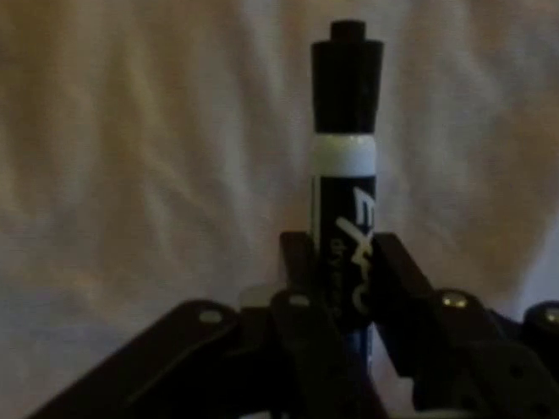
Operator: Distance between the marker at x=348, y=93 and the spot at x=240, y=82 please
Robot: Approx. 7.6 centimetres
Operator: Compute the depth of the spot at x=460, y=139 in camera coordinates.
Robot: Approx. 21.5 centimetres
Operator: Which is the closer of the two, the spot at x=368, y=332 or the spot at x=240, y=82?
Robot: The spot at x=368, y=332
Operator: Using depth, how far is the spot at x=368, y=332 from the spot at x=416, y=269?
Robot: Approx. 2.3 centimetres
